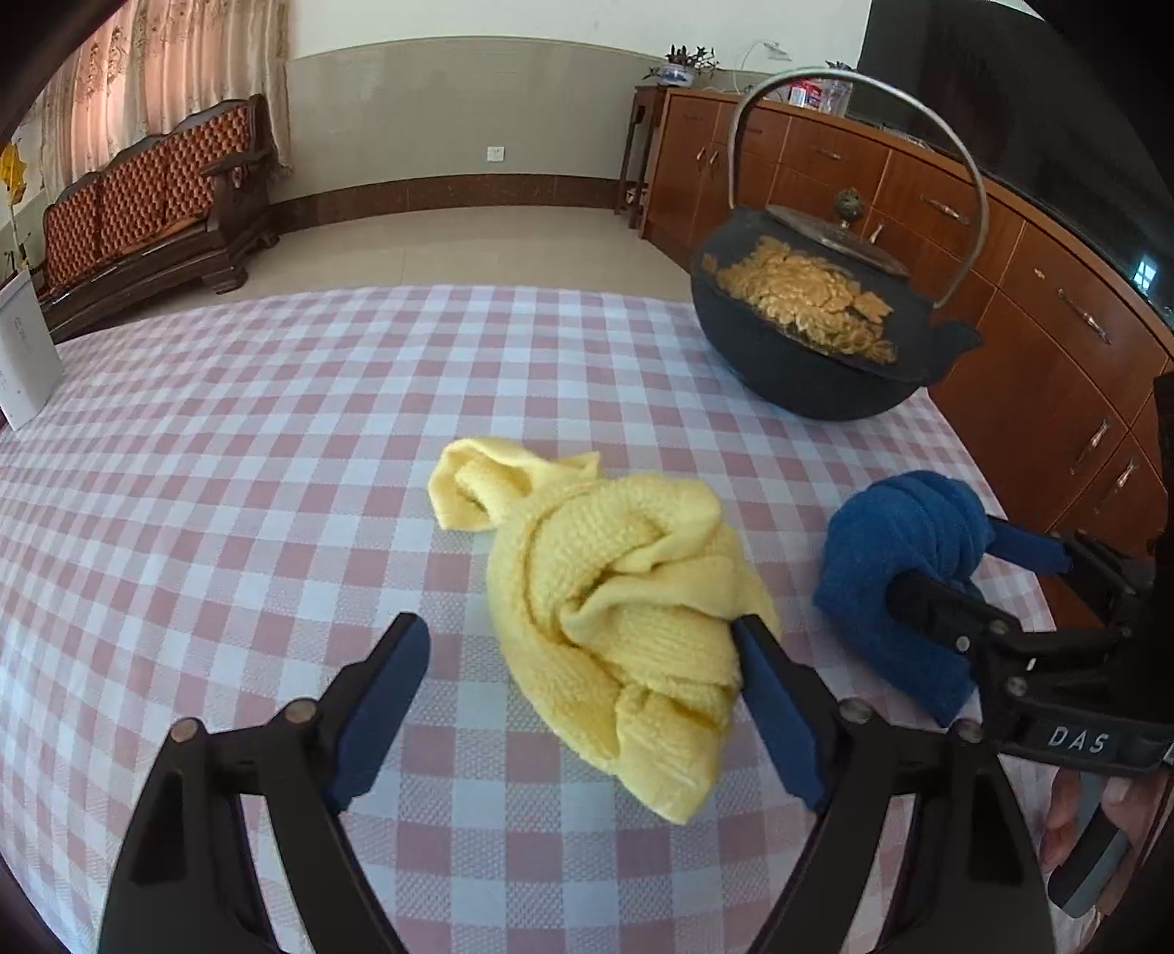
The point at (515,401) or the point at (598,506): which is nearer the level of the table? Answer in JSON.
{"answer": "point at (515,401)"}
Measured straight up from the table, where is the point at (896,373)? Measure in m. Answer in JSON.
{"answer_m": 0.056}
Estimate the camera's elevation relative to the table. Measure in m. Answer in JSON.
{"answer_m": 0.128}
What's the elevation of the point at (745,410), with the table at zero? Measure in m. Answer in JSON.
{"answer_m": 0.000}
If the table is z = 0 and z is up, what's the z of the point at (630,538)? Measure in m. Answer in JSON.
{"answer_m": 0.050}
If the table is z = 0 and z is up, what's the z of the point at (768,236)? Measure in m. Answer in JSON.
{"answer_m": 0.085}
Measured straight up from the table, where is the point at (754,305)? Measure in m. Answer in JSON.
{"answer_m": 0.057}
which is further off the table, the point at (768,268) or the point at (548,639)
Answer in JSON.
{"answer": "point at (768,268)"}
